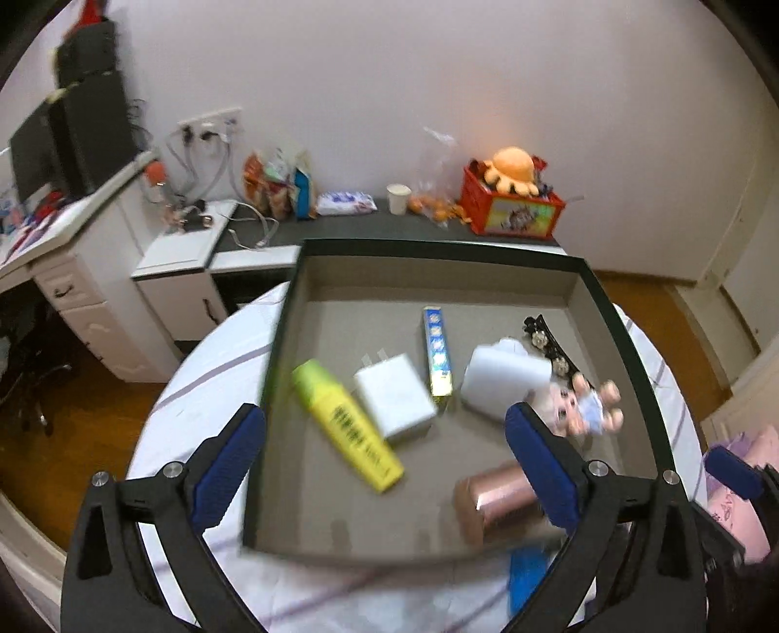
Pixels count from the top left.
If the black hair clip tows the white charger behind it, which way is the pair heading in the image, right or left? Right.
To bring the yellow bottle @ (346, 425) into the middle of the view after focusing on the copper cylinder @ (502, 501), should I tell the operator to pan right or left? Left.
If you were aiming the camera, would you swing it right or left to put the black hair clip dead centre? Right.
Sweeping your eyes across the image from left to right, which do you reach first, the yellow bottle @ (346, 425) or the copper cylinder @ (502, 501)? The yellow bottle.
